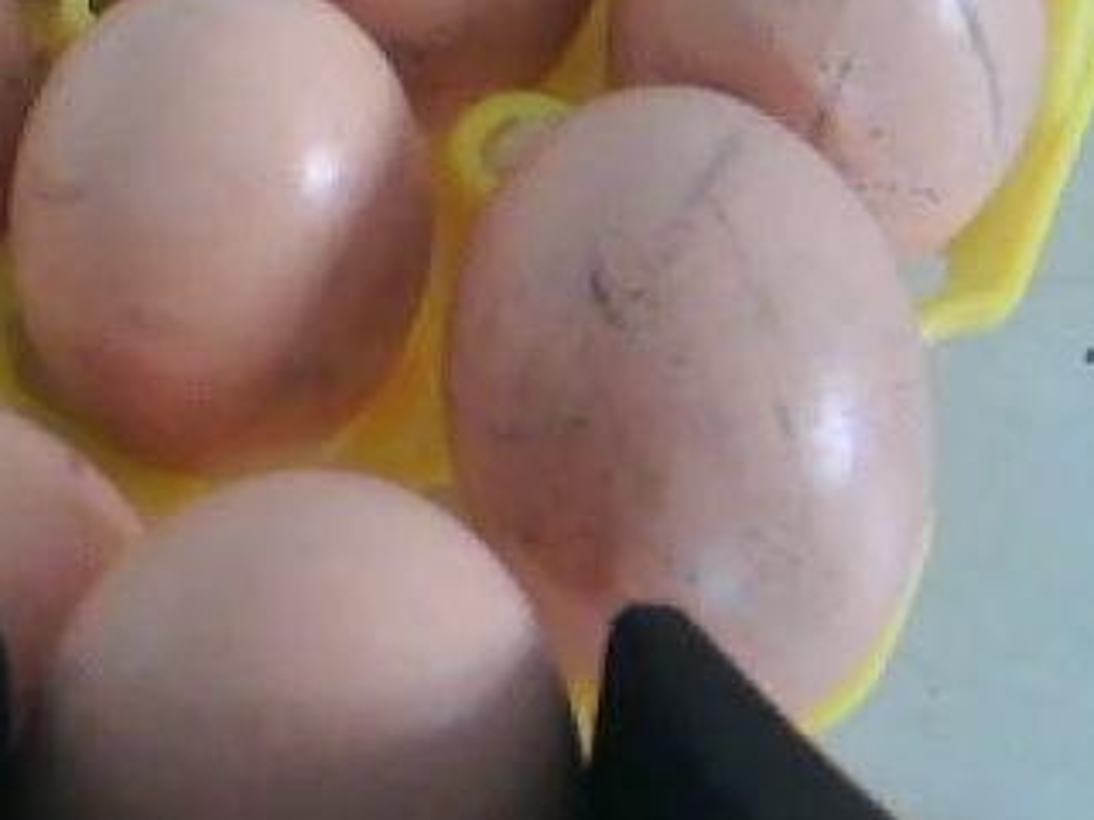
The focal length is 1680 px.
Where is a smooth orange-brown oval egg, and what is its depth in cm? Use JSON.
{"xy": [688, 370], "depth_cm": 13.5}
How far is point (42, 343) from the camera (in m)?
0.171
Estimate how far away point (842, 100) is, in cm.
15.9
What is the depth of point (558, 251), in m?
0.143
